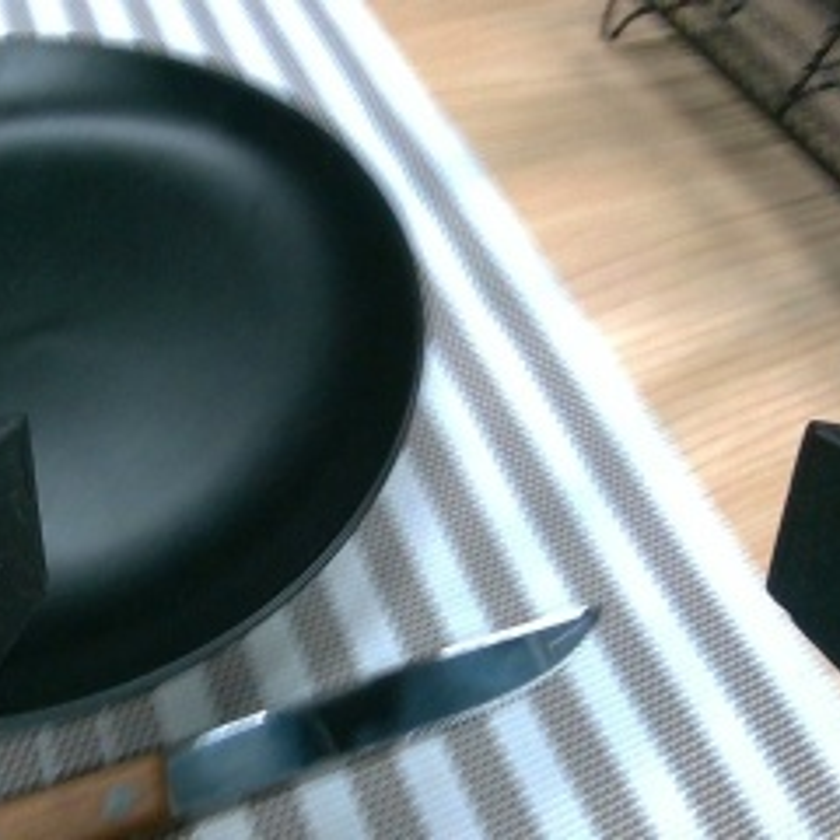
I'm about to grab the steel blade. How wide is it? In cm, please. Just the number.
1.4
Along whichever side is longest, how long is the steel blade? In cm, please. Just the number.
10.3
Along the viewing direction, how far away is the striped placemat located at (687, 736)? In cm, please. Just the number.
17.2
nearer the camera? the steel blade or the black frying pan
steel blade
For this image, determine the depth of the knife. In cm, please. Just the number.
15.1
